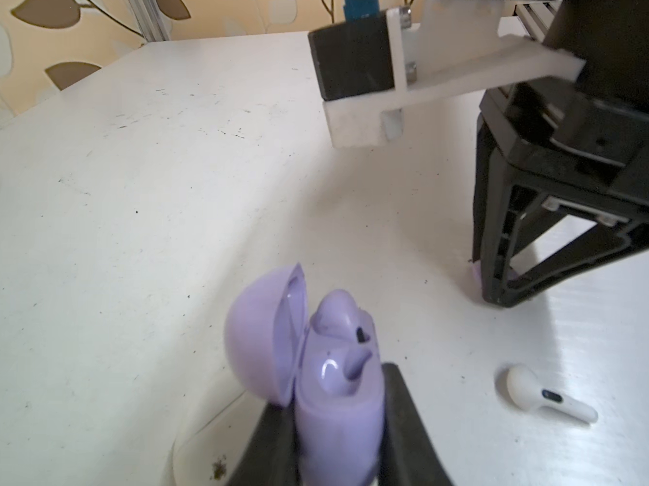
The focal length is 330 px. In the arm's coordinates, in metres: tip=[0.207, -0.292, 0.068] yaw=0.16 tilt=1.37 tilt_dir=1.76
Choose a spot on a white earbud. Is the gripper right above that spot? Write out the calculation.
White earbud: at (530, 394)
Going straight down, the gripper lands at: (341, 380)
Offset right in the image ≈ 0.070 m
Offset up in the image ≈ 0.013 m (as if seen from straight overhead; perspective puts the point's pixel below the landing spot)
Image right, in the arm's axes = (cos(yaw), sin(yaw)) = (cos(0.16), sin(0.16)) = (0.987, 0.159)
Image up, in the arm's axes = (-sin(yaw), cos(yaw)) = (-0.159, 0.987)
Move = offset right × image right + offset up × image up = 0.070 × (0.987, 0.159) + 0.013 × (-0.159, 0.987) = (0.067, 0.024) m
Goal = tip + move = (0.207, -0.292) + (0.067, 0.024) = (0.274, -0.268) m
Length of the move = √(0.067² + 0.024²) = 0.071 m
Lined up (within 0.02 m)? 0.071 ≥ 0.02, so no
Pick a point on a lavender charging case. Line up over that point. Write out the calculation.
Lavender charging case: at (297, 358)
Going straight down, the gripper lands at: (341, 380)
Offset right in the image ≈ -0.009 m
Offset up in the image ≈ -0.001 m
Image right, in the arm's axes = (cos(yaw), sin(yaw)) = (cos(0.16), sin(0.16)) = (0.987, 0.159)
Image up, in the arm's axes = (-sin(yaw), cos(yaw)) = (-0.159, 0.987)
Move = offset right × image right + offset up × image up = -0.009 × (0.987, 0.159) + (-0.001) × (-0.159, 0.987) = (-0.009, -0.002) m
Goal = tip + move = (0.207, -0.292) + (-0.009, -0.002) = (0.198, -0.294) m
Length of the move = √((-0.009)² + (-0.002)²) = 0.009 m
Already lined up (within 0.02 m)? 0.009 < 0.02, so yes
